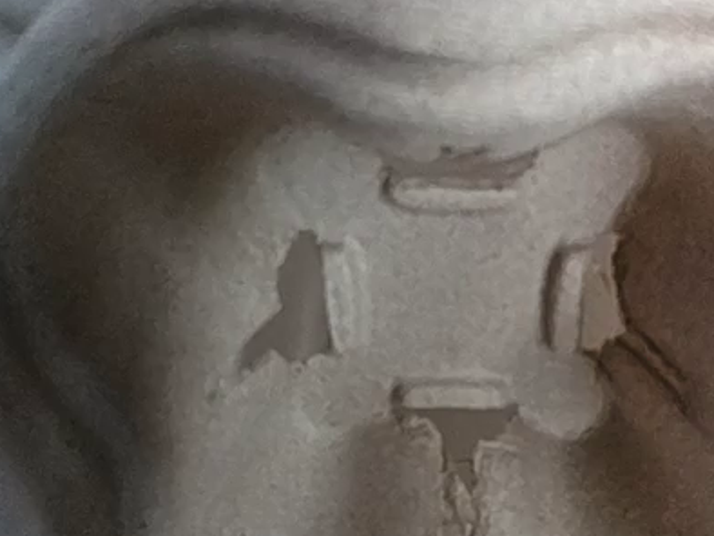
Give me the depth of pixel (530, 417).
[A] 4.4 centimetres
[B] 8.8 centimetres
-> B
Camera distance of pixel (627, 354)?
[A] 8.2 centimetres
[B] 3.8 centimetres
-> A
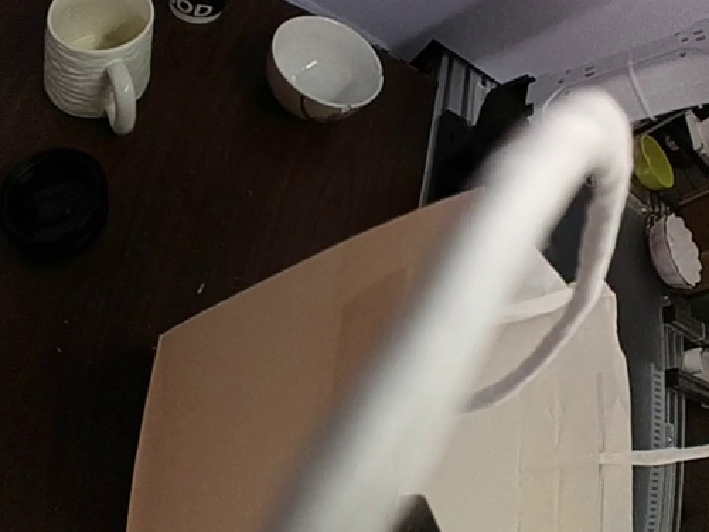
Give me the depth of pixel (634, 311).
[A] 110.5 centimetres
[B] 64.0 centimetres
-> B
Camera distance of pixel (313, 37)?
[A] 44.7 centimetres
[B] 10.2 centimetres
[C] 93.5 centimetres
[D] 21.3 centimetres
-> A
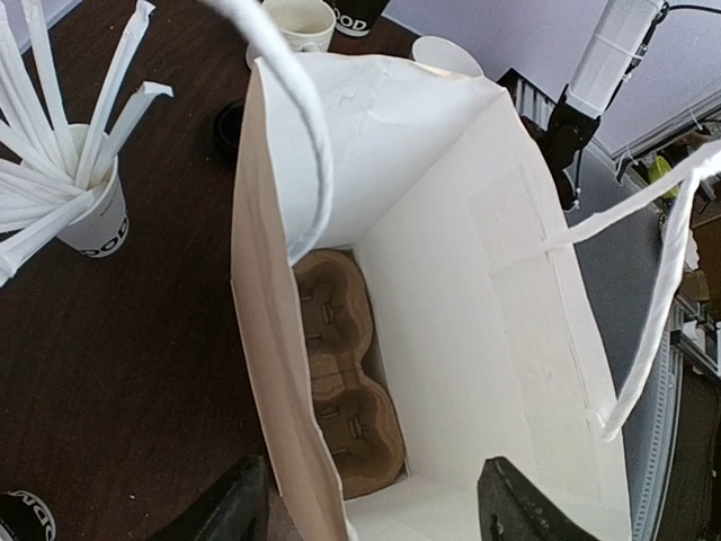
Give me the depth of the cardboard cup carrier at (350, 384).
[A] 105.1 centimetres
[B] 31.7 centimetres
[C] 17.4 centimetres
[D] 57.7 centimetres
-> B
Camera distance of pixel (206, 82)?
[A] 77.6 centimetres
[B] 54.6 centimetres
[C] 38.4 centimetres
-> C
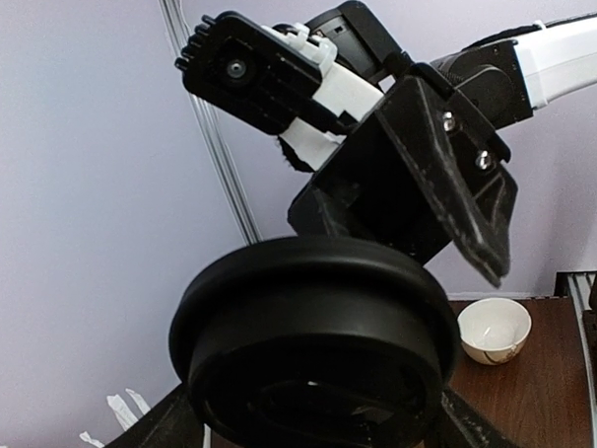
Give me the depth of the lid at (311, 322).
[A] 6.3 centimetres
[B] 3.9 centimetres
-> A
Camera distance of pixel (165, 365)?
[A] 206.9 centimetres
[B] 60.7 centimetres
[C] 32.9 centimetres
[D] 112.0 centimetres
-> B
